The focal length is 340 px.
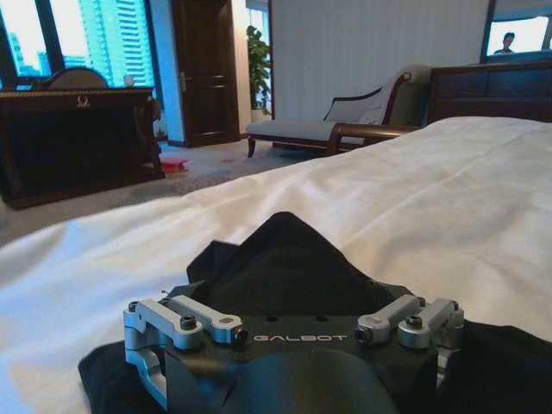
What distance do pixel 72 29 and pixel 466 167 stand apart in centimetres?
483.2

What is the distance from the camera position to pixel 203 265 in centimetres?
25.2

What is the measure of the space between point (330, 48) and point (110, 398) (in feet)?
13.260

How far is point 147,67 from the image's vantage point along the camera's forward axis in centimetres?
459.4

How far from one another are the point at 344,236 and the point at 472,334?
0.162 metres

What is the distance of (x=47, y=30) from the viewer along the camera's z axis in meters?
3.817

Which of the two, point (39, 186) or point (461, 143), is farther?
point (39, 186)

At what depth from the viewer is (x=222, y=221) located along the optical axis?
35.9 cm

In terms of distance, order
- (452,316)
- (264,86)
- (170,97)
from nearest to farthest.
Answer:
(452,316), (170,97), (264,86)

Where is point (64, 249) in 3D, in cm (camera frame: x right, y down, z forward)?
(-20.3, 3.9, 32.6)

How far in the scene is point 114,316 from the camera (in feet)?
0.709

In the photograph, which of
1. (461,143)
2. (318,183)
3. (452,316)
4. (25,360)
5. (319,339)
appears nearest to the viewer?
(319,339)

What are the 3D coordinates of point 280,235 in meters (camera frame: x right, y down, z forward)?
(0.006, 0.018, 0.232)

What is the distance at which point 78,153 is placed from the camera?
8.892 feet

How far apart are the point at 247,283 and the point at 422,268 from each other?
0.460 feet

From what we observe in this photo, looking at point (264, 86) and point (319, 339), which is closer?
point (319, 339)

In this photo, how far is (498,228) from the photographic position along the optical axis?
31.7 centimetres

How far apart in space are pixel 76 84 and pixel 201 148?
1.591m

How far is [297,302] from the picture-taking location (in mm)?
177

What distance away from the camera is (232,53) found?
473.7cm

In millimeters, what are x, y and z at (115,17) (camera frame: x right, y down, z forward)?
(-1977, -2417, 4206)

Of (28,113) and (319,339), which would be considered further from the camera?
(28,113)

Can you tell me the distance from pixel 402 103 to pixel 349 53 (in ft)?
3.814
